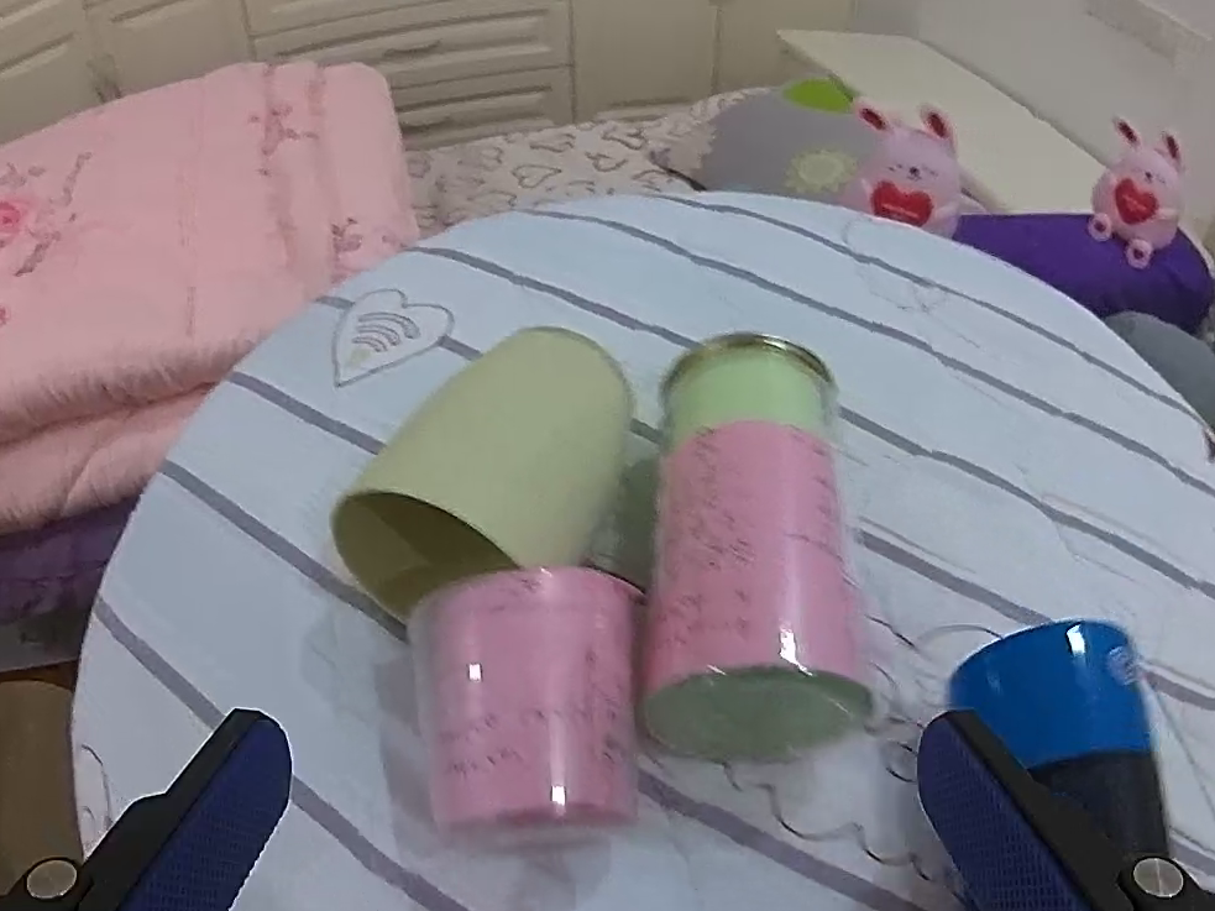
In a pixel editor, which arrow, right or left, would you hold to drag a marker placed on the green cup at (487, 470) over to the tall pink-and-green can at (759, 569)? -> right
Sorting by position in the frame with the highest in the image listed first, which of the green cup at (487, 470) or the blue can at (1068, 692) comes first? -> the green cup
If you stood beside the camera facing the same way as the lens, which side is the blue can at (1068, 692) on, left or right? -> right
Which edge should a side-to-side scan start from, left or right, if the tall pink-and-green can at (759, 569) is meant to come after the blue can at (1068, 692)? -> right
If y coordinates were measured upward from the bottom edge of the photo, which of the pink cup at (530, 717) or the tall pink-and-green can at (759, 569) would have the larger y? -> the tall pink-and-green can
